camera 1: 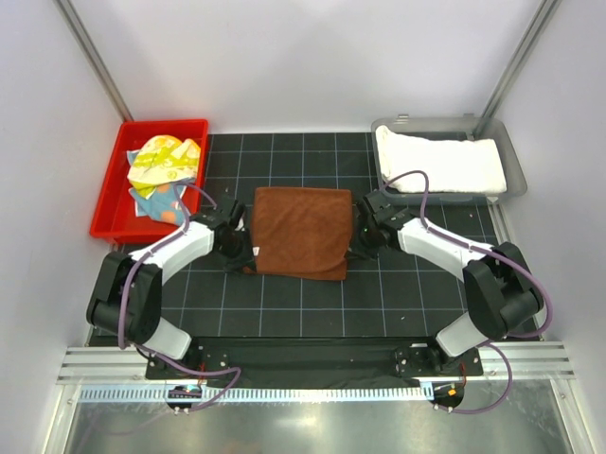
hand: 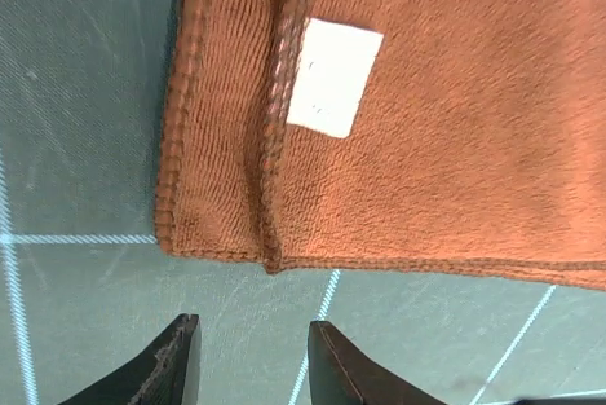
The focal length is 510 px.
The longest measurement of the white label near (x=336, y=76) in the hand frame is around 2.6 cm.
